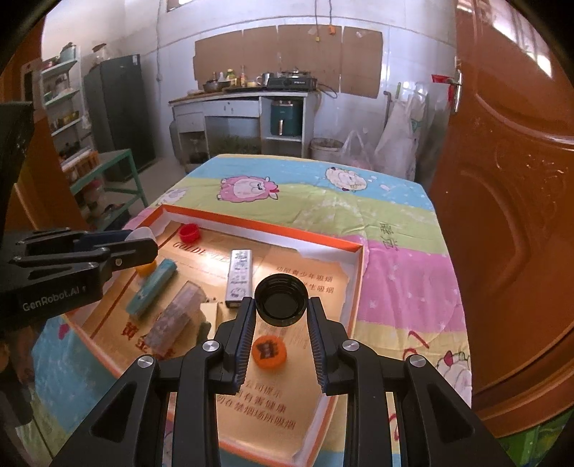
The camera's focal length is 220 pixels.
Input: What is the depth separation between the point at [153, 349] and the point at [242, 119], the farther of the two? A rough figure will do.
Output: 156 centimeters
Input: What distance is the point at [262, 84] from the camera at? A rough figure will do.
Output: 157 centimeters
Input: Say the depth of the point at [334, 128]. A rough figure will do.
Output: 171 centimeters
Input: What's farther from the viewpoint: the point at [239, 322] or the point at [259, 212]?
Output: the point at [259, 212]
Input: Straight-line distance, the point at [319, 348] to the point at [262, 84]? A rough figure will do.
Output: 209 centimeters
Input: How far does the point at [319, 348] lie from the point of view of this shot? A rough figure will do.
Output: 8 centimeters
